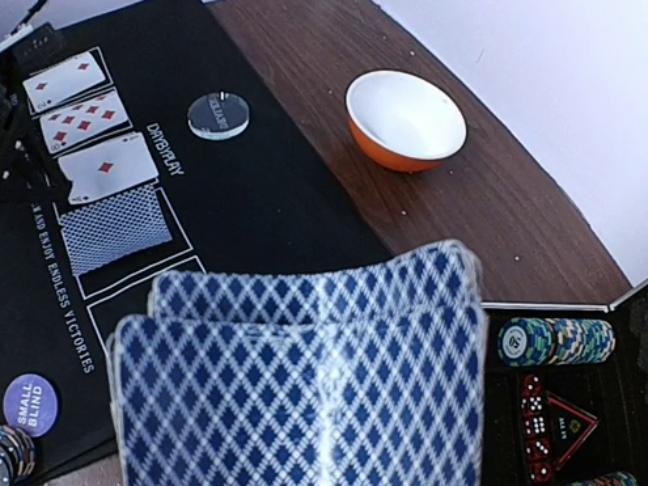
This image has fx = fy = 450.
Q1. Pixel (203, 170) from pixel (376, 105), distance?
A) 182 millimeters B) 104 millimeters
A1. A

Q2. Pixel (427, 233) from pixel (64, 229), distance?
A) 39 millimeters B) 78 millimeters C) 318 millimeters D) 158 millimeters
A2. C

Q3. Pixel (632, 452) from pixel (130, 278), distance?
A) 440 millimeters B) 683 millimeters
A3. A

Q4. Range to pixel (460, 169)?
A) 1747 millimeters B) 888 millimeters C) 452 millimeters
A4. C

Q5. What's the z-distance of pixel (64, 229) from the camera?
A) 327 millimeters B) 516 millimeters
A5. A

